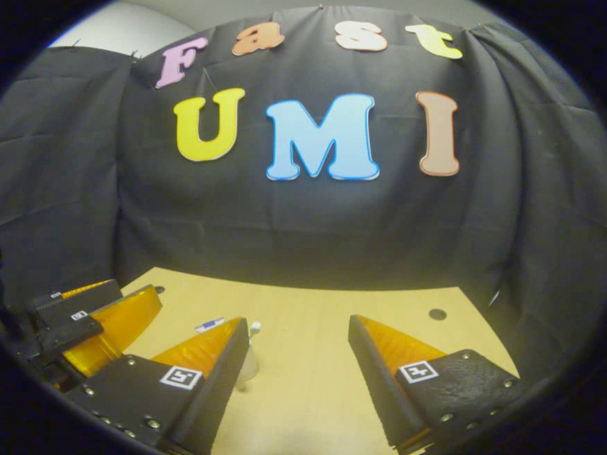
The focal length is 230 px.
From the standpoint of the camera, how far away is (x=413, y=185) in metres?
0.613

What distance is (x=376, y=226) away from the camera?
672 mm

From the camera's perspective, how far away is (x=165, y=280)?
65.0 cm

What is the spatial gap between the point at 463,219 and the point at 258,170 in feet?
2.318

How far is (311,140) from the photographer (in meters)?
0.663

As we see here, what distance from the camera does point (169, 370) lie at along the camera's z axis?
60 mm

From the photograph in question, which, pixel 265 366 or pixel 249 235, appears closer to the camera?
pixel 265 366

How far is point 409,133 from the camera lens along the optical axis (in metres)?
0.578

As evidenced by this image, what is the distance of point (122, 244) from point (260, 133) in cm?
89.6

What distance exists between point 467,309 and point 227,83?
1.245 meters

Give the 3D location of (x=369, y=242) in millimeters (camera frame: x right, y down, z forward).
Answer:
(211, 52, 688)

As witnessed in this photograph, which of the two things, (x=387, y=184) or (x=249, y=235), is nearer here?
(x=387, y=184)

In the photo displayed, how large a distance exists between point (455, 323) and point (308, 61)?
42.16 inches

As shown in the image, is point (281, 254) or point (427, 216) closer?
point (427, 216)

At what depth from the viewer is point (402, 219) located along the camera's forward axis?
2.119ft

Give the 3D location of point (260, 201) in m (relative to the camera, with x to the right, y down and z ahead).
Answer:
(-0.145, -0.099, 0.747)

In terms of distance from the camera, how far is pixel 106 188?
0.723 m

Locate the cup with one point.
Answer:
(251, 364)
